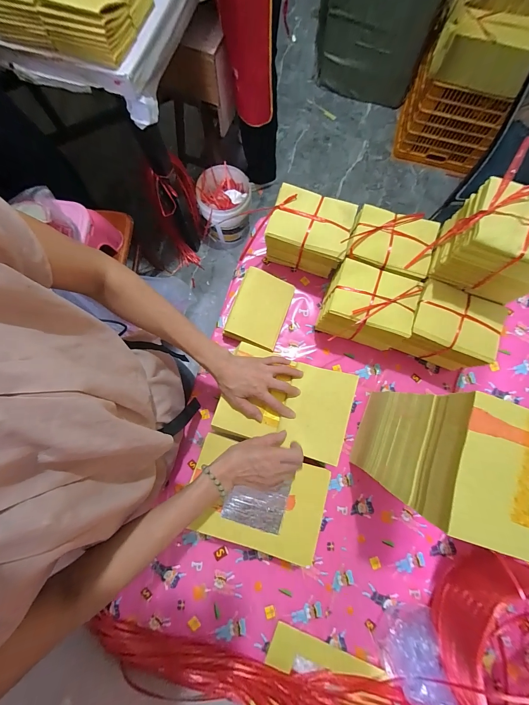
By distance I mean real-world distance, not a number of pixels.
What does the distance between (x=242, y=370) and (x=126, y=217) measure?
956 mm

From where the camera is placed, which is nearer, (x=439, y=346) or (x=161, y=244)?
(x=439, y=346)

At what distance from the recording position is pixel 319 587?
0.555 m

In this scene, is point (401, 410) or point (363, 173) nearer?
point (401, 410)

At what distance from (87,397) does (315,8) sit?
2.565 m

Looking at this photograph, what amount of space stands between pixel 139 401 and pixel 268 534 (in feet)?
1.063

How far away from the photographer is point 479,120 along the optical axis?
127.5cm

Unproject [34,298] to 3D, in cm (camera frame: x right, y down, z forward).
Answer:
(-19.4, -4.6, 23.7)

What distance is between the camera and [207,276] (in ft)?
4.853

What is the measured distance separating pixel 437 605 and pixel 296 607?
273 mm

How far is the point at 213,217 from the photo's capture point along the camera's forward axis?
1288 mm

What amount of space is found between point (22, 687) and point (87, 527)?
447 millimetres

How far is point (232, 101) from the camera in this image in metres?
1.164

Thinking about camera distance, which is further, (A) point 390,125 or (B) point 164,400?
(A) point 390,125

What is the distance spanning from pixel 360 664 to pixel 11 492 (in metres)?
0.691

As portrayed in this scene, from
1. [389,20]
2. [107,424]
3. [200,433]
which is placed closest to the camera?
[107,424]

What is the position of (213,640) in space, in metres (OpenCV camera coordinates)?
(-0.096, 0.535, 0.522)

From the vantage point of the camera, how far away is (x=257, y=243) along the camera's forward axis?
0.699 metres

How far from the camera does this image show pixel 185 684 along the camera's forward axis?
49.6 centimetres

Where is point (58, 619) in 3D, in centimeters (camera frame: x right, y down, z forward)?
(-20.5, 26.5, 27.8)

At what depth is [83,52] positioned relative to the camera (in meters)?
0.672

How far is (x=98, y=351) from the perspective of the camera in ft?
1.071

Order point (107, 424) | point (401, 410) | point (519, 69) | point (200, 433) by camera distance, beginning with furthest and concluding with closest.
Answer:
point (519, 69) → point (200, 433) → point (401, 410) → point (107, 424)
